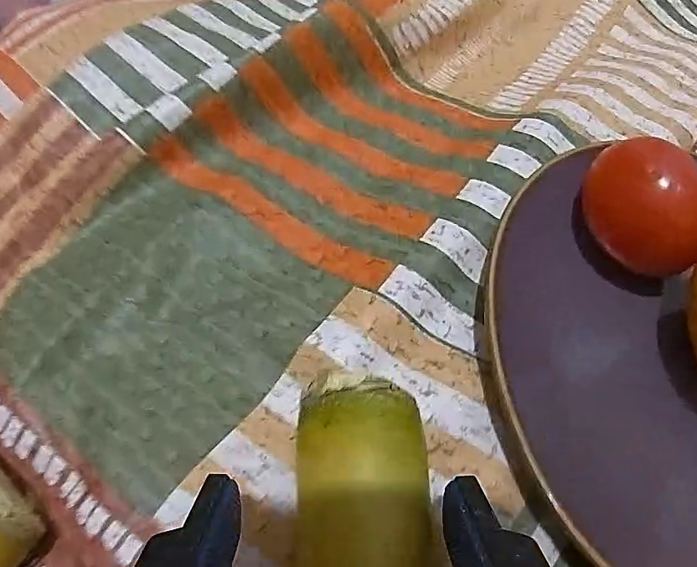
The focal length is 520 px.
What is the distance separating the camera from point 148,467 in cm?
13.5

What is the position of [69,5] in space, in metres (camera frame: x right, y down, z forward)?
(-0.163, -0.175, 0.247)

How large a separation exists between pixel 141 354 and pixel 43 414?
39 mm

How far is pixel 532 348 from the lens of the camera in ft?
0.48

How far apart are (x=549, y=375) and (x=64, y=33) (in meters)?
0.28

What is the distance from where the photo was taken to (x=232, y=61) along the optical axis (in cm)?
19.6

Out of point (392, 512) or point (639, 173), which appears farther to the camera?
point (639, 173)

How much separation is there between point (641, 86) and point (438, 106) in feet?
0.37

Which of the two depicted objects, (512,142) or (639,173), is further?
(512,142)

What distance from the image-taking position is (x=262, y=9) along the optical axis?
27.3 centimetres

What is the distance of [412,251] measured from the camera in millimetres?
171

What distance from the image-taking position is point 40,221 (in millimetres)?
180

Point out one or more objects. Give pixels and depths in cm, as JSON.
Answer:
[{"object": "dark purple plate", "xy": [629, 396], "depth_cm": 14.5}, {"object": "tomato", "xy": [645, 202], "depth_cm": 14.8}]

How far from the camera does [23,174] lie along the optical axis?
0.680 feet

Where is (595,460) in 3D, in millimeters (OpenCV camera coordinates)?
(72, 49, 131)

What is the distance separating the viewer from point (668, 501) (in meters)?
0.12

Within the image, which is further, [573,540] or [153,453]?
[153,453]

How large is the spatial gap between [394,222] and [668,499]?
0.13 meters
